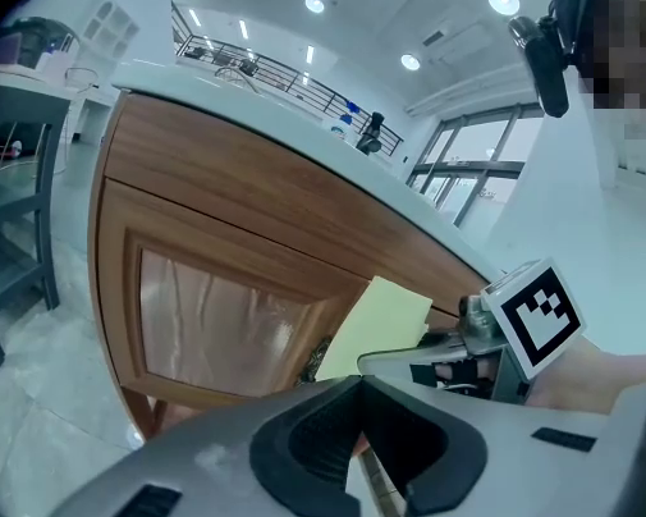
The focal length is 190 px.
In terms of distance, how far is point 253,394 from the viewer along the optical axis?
0.763ft

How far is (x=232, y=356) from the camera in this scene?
8.12 inches

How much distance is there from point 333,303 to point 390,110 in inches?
289.69

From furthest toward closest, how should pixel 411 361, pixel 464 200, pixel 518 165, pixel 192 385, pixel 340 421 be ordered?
1. pixel 464 200
2. pixel 518 165
3. pixel 192 385
4. pixel 411 361
5. pixel 340 421

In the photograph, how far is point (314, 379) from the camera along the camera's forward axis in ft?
0.732

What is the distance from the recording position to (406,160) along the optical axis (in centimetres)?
544.3

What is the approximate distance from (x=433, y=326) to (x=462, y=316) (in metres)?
0.100

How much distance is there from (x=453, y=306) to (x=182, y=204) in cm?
33.1

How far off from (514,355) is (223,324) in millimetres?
258

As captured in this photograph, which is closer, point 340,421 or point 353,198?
point 340,421

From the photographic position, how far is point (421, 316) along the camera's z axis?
16.5cm

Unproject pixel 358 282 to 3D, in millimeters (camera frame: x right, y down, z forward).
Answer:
(36, 24, 192)

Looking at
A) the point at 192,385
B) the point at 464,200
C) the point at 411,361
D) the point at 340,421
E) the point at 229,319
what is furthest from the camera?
the point at 464,200

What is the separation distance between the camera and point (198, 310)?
0.182 meters

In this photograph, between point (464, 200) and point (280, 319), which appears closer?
point (280, 319)

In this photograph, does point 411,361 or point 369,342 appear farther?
point 369,342

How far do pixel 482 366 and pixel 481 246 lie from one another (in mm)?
3011

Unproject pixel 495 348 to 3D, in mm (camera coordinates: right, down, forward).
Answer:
(114, 59, 89)

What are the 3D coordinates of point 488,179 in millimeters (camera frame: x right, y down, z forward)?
(3030, -1615, 2782)

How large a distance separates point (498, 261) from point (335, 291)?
2787mm

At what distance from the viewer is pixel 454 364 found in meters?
0.113

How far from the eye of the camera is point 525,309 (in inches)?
3.24

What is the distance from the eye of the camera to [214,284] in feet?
0.579
